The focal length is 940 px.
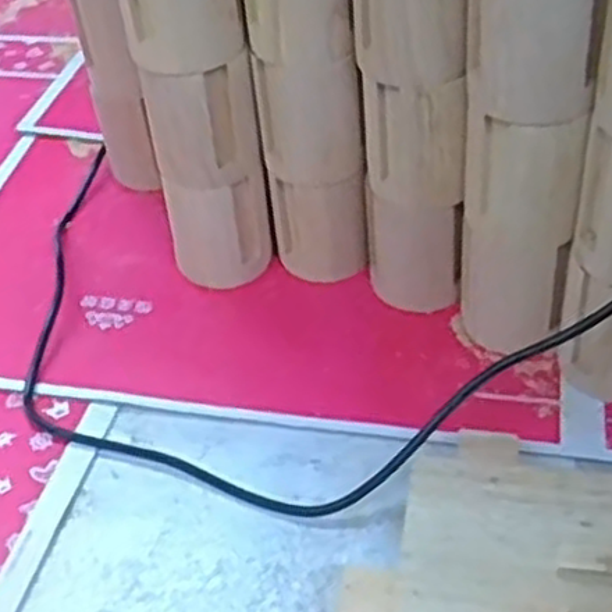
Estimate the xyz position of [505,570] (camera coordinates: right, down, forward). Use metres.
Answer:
(0.109, 0.144, 0.521)

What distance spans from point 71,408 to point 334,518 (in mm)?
208

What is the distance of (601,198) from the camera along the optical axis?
56.0 centimetres

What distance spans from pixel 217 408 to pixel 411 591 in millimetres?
206

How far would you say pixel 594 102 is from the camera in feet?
1.746

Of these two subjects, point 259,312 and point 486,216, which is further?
point 259,312

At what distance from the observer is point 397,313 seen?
0.716 m

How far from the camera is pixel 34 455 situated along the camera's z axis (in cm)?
64.2

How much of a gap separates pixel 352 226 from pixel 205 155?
0.412 feet

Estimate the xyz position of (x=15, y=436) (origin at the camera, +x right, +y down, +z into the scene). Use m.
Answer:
(-0.200, 0.089, 0.654)

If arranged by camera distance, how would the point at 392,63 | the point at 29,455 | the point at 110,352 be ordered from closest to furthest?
the point at 392,63
the point at 29,455
the point at 110,352

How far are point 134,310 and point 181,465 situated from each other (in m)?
0.162

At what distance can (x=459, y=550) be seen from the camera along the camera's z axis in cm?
53.4

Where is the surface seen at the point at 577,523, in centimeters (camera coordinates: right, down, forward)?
(15.2, 12.2, 53.5)

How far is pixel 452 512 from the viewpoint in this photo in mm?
552

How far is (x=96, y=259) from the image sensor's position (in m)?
0.797

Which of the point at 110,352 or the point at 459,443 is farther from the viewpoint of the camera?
the point at 110,352

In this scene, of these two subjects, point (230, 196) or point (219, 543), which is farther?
point (230, 196)

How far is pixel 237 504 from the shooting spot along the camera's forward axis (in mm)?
606

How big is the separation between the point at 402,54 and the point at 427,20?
2.8 centimetres

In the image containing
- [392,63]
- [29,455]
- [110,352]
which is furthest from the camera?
[110,352]

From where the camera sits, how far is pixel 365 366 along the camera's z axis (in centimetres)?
68.5

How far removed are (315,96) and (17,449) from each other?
12.30 inches
